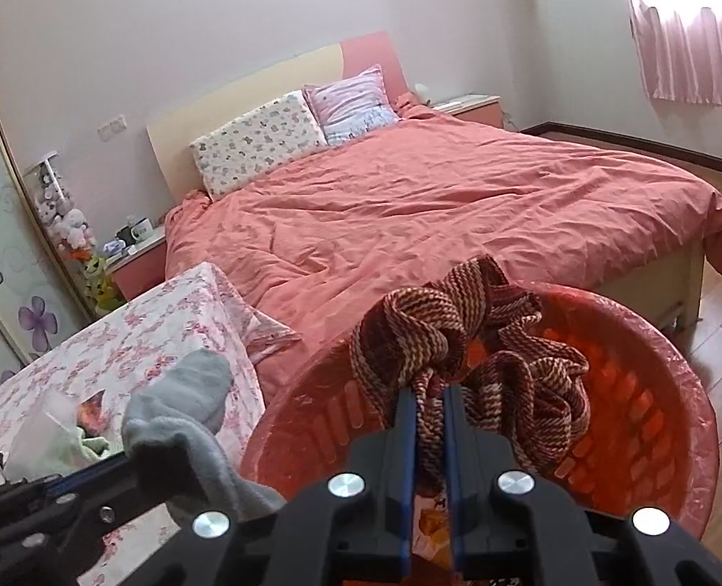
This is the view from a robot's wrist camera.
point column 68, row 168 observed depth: 209.6 centimeters
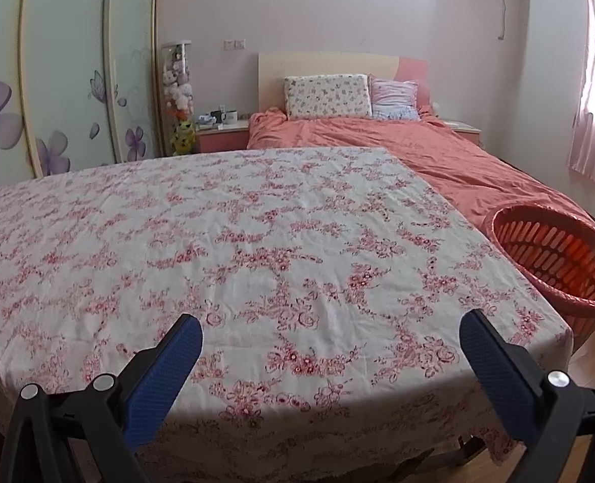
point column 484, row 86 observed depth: 247.6 centimeters
